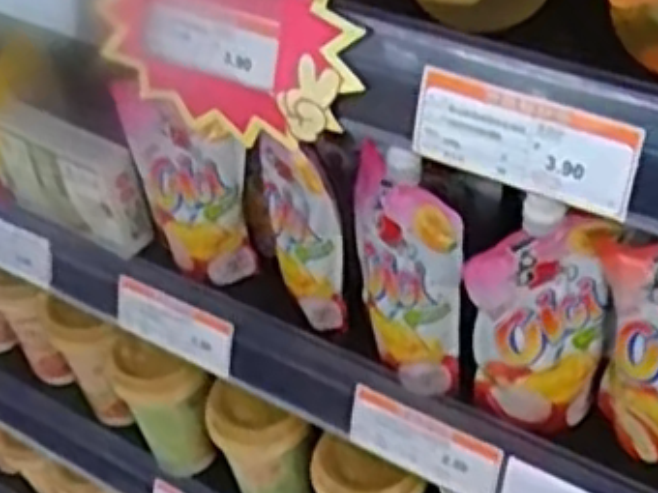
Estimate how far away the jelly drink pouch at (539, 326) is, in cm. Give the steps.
Endpoints: (545, 198), (522, 426)
True span ≈ 11.9 cm
Span in pixels = √((545 − 522)² + (426 − 198)²) = 229 px
Focal length ≈ 1090 px
Distance from the camera = focal length × true span / span in pixels = 1090 × 11.9 / 229 = 56.6 cm
